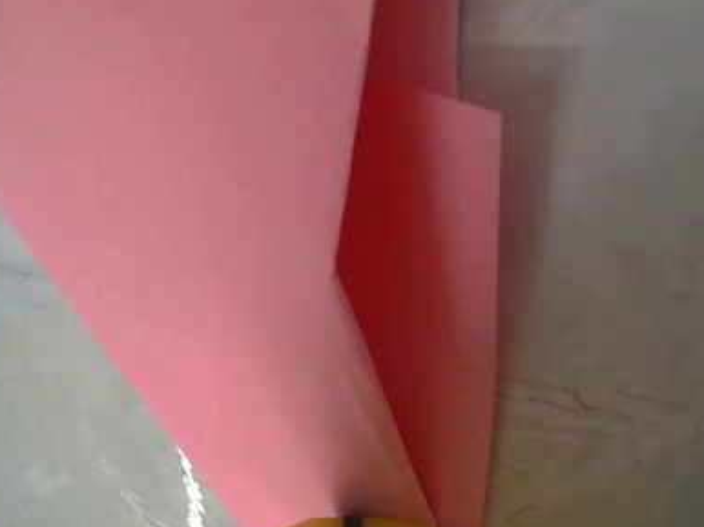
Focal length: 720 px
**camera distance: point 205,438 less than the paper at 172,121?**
Nope

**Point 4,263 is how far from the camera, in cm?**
Around 11.8 cm

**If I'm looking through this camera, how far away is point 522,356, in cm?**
Around 6.8 cm

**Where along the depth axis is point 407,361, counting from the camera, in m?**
Around 0.073 m

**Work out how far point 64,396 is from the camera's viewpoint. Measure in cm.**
Around 12.6 cm

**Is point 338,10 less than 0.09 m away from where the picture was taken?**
Yep

